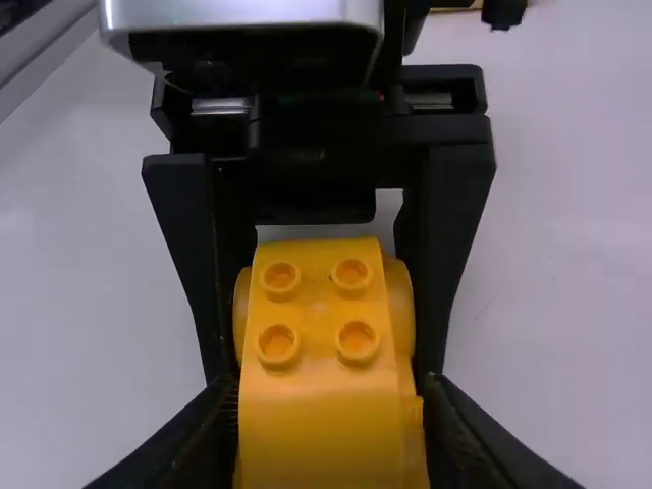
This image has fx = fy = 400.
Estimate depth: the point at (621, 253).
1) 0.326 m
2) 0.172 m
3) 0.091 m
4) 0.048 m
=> 2
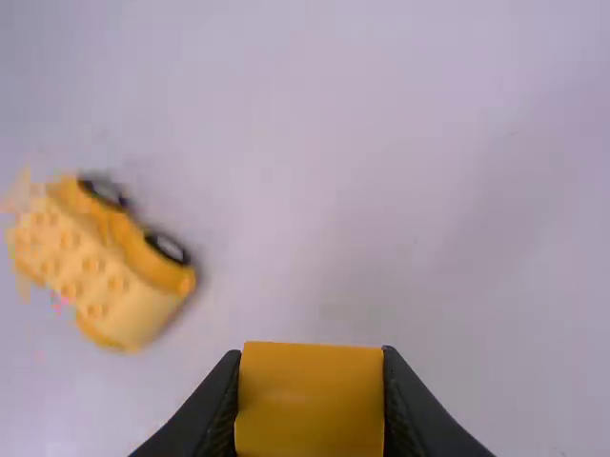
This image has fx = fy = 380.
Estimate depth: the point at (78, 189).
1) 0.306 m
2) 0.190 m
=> 2
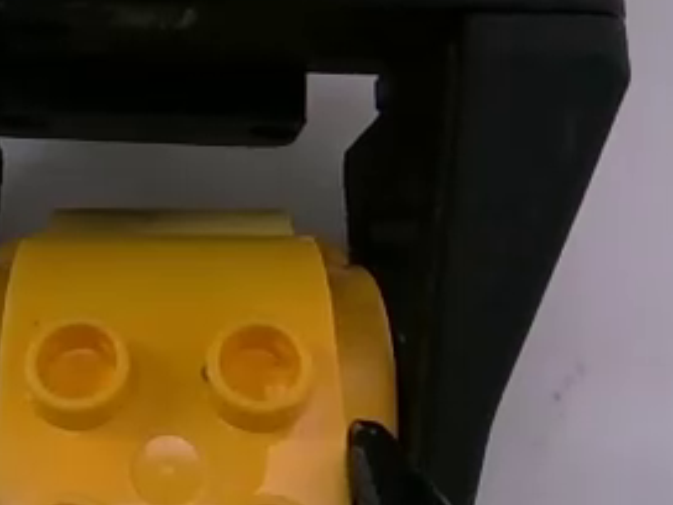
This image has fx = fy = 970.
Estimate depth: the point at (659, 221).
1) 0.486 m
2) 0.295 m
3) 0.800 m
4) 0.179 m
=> 4
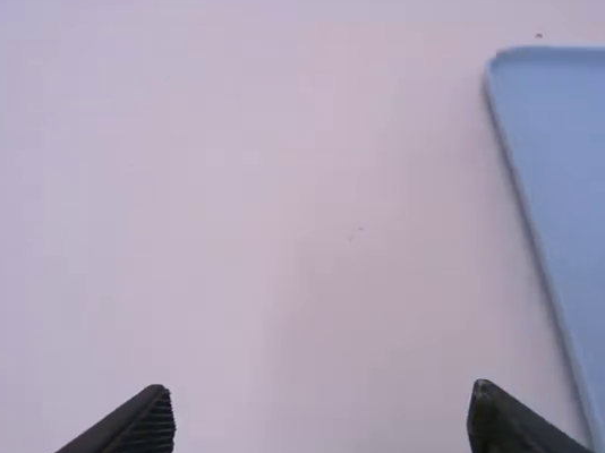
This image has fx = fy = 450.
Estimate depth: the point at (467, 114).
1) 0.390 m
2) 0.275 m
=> 2
